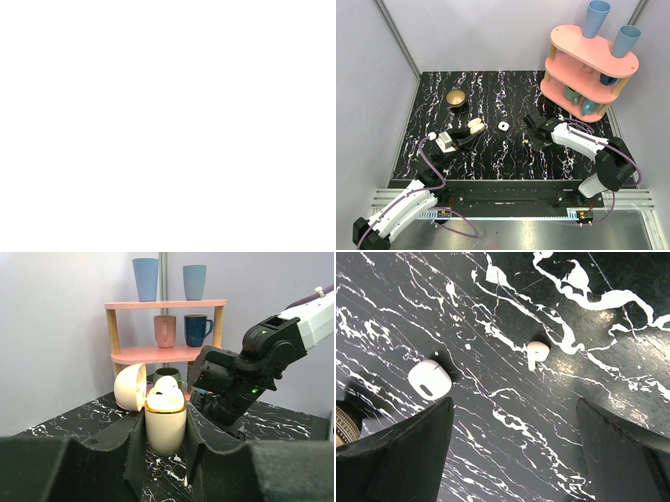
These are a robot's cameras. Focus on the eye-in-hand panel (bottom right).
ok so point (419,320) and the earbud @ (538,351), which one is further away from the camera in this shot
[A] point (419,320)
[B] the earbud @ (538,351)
[A] point (419,320)
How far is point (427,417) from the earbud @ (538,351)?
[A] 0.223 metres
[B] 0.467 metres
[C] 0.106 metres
[C] 0.106 metres
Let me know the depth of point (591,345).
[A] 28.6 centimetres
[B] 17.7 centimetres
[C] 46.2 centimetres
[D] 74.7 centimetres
[B] 17.7 centimetres
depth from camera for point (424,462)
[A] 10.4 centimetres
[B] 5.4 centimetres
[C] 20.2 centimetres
[A] 10.4 centimetres
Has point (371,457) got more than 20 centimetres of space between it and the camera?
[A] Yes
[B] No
[B] No
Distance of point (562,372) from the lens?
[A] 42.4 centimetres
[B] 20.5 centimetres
[B] 20.5 centimetres
